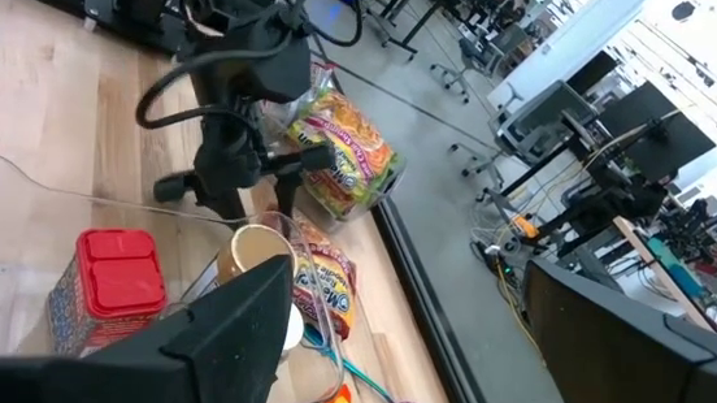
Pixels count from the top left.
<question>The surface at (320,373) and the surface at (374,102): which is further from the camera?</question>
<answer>the surface at (374,102)</answer>
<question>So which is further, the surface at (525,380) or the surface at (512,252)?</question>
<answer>the surface at (512,252)</answer>
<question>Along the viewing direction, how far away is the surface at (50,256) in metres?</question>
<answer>0.34 metres</answer>
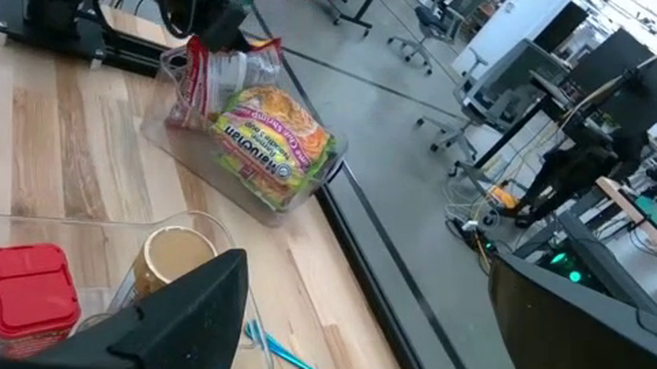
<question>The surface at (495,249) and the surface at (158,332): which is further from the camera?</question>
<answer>the surface at (495,249)</answer>
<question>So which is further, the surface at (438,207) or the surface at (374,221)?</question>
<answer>the surface at (438,207)</answer>
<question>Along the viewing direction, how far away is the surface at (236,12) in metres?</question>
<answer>0.46 metres</answer>
